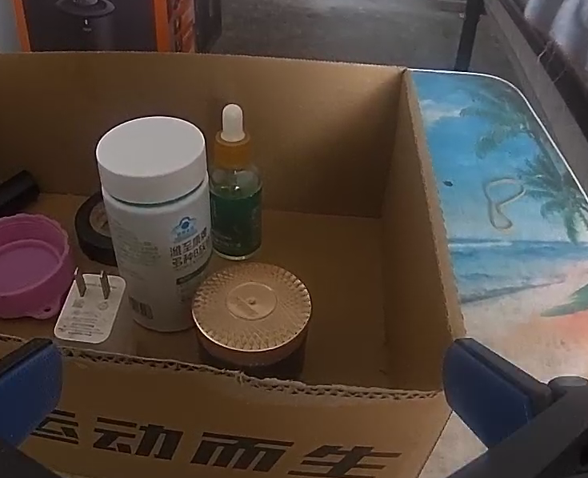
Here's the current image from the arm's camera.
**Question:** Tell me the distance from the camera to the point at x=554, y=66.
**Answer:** 31.8 inches

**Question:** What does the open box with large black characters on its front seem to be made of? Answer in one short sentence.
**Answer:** It seems to be made of brown cardboard.

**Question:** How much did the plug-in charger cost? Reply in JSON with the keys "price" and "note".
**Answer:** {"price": null, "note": "The photo can't show what the charger cost."}

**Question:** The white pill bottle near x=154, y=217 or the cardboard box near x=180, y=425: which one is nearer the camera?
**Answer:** the cardboard box

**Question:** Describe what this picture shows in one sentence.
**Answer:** An open box holding a white bottle, a green dropper bottle, a jar with a gold lid, a white plug and a few other items sits on a surface printed with a beach scene, with dark blue gripper jaws at the bottom edges.

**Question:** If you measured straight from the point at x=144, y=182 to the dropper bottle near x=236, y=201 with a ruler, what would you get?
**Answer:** 3.4 inches

